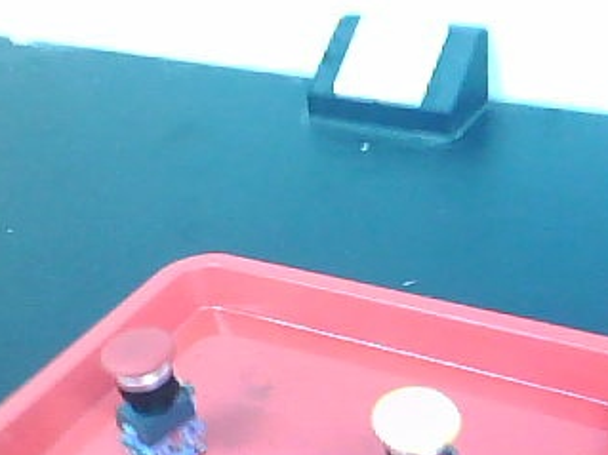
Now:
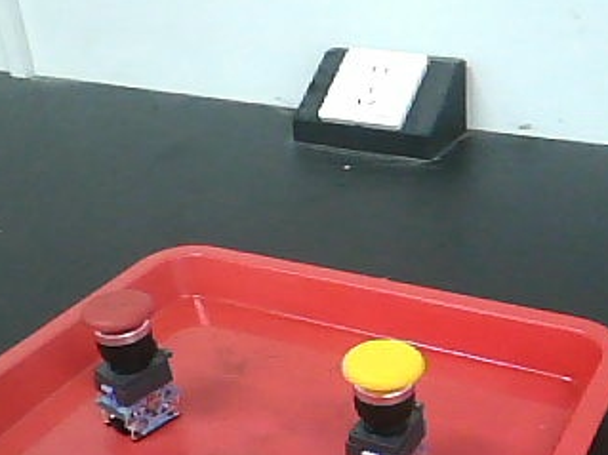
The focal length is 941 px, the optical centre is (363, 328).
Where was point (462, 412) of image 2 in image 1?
[495, 443]
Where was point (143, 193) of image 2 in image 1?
[155, 182]
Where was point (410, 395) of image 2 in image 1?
[444, 453]
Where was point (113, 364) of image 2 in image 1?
[135, 406]
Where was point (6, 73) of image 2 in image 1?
[6, 39]
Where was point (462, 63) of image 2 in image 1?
[483, 33]
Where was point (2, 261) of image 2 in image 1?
[14, 266]
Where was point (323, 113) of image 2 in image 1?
[338, 87]
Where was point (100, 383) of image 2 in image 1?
[122, 422]
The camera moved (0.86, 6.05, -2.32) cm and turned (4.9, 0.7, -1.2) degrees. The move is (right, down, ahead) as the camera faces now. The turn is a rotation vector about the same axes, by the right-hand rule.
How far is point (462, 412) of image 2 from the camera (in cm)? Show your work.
Match in image 1: (495, 443)
Lens distortion: small
Without the rotation = (495, 443) rotated by (-4.9, -0.7, 1.2) degrees = (482, 528)
Parallax in y = 528 - 412 = 116 px
Pixels from centre = 528 - 328 = 200 px
Depth = (focal length * move down - pixels from centre * move ahead) / parallax = (941 * 6.05 - 200 * (-2.32)) / 116 = (5693.05 - (-464)) / 116 = 6157.05 / 116 = 53.1 cm
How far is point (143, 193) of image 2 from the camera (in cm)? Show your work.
Match in image 1: (155, 182)
Lens distortion: small
Without the rotation = (155, 182) rotated by (-4.9, -0.7, 1.2) degrees = (147, 259)
Parallax in y = 259 - 193 = 66 px
Pixels from centre = 259 - 328 = -69 px
Depth = (focal length * move down - pixels from centre * move ahead) / parallax = (941 * 6.05 - (-69) * (-2.32)) / 66 = (5693.05 - 160.08) / 66 = 5532.97 / 66 = 83.8 cm
